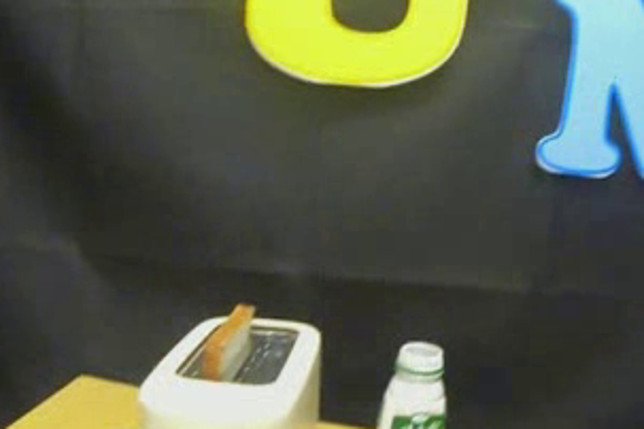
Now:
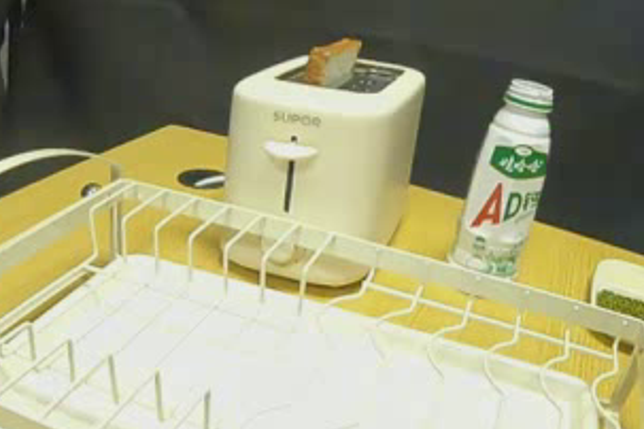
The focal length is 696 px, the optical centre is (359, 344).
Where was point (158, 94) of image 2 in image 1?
[66, 348]
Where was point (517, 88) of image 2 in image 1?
[407, 355]
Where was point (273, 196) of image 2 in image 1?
out of view
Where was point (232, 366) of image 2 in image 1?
out of view
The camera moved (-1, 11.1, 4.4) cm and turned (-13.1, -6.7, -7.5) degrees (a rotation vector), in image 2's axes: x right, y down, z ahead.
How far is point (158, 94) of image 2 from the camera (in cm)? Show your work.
Same point in image 1: (66, 348)
Lens distortion: too large to triangulate
Estimated depth: about 81.8 cm
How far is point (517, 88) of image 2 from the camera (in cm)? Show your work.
Same point in image 1: (407, 355)
Lens distortion: too large to triangulate
Estimated depth: about 46.9 cm
